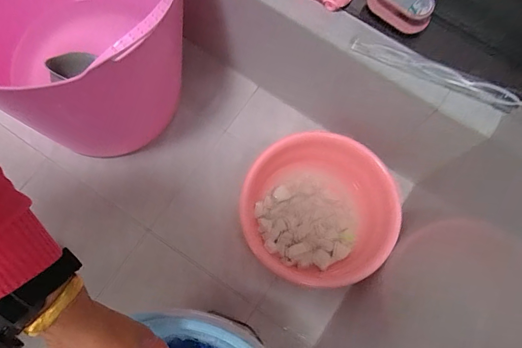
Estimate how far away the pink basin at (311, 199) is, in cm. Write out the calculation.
Endpoints: (239, 209), (402, 209)
Physical size ≈ 34.9 cm
Apparent size = 402 - 239 = 163 px
Focal length ≈ 360 px
Depth = focal length × physical size / apparent size = 360 × 34.9 / 163 = 77.1 cm
